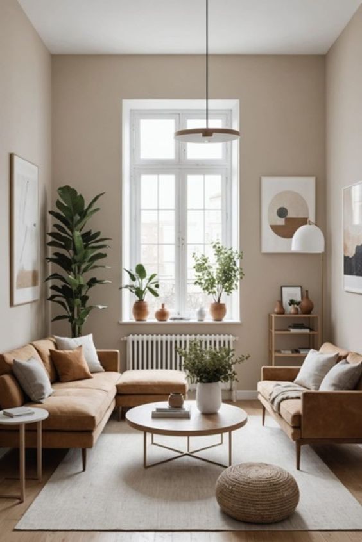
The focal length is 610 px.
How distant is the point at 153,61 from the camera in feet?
21.3

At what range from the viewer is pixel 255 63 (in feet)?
21.3

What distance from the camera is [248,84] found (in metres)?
6.48

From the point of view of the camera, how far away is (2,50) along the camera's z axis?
4.77m

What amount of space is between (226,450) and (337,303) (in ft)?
6.78

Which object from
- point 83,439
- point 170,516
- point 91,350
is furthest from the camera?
point 91,350

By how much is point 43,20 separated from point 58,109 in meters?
1.03

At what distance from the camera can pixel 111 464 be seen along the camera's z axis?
4367 millimetres

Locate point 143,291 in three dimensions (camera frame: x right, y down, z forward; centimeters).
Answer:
(-40, 21, 649)

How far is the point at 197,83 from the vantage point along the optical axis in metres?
6.48

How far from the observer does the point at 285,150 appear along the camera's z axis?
21.3 feet

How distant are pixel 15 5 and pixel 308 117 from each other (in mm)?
3114

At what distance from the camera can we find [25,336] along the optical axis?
540cm

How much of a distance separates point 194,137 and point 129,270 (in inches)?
103

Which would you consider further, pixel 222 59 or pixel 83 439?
pixel 222 59

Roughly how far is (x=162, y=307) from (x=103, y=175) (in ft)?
5.09

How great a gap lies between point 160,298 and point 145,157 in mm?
1603

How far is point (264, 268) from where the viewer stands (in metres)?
6.49

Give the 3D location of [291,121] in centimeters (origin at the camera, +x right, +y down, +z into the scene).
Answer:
(118, -159, 648)

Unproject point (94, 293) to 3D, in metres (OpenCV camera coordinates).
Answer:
(-0.92, 0.24, 6.50)

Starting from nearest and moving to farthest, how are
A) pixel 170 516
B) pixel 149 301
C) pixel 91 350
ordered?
pixel 170 516, pixel 91 350, pixel 149 301

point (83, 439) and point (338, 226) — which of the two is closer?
point (83, 439)

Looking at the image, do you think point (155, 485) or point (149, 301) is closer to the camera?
point (155, 485)
